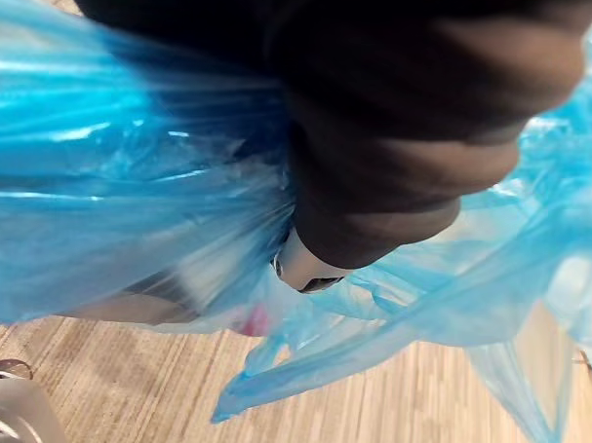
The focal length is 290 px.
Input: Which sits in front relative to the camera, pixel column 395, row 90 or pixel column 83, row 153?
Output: pixel column 395, row 90
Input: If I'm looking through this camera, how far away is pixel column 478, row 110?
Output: around 6.7 centimeters
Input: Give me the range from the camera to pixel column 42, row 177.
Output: around 12.0 centimeters
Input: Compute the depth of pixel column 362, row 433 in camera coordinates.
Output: around 89.4 centimeters
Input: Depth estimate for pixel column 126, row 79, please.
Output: around 10.8 centimeters
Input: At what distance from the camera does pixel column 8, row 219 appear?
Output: around 12.2 centimeters
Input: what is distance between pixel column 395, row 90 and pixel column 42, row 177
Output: around 13.3 centimeters
